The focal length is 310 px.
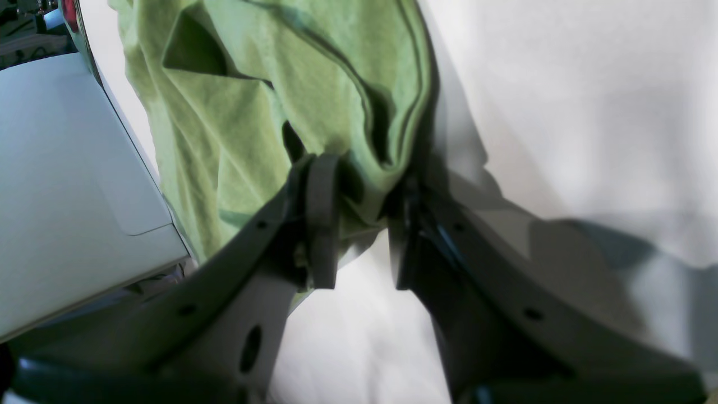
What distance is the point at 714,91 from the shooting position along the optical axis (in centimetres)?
6.3

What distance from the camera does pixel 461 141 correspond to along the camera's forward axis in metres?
0.11

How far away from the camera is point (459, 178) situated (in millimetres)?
109

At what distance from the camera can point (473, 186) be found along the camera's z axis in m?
0.11
